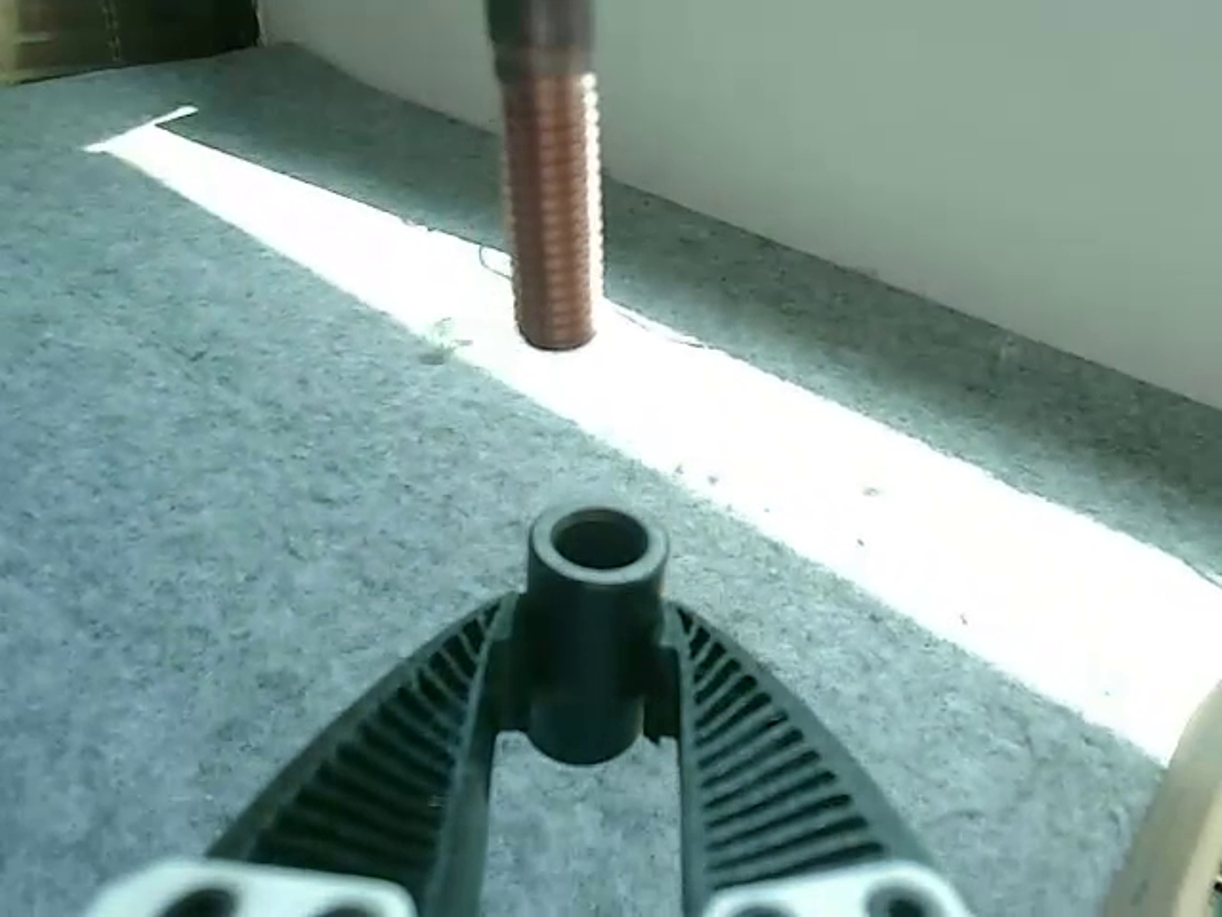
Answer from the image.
A ruler laid along the black sleeve near (598, 608) would read about 37 millimetres.
A gripper closing on the black sleeve near (598, 608) needs an opening of about 18 millimetres.
